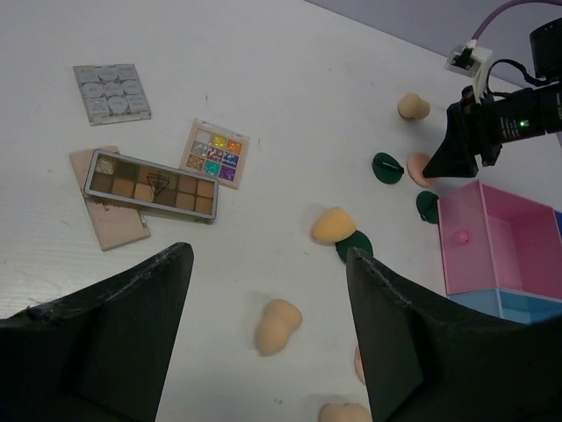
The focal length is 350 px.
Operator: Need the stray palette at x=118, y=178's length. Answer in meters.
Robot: 0.127
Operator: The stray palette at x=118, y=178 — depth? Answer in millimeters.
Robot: 340
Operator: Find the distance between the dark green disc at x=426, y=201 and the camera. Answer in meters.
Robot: 0.525
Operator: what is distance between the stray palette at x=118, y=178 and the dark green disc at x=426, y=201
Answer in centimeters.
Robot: 42.6
